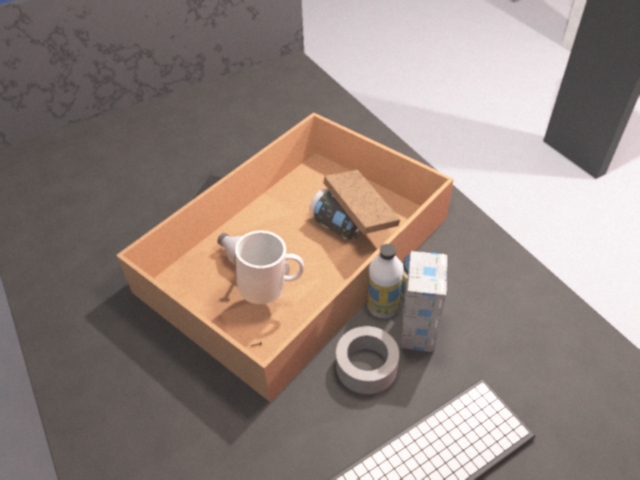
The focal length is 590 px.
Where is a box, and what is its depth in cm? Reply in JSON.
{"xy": [361, 202], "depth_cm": 126.7}
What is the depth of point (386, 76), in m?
2.89
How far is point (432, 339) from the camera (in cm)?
110.0
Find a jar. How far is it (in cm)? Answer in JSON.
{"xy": [332, 215], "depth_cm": 129.2}
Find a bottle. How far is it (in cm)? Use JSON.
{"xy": [385, 282], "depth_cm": 110.3}
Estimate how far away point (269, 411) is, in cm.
105.7
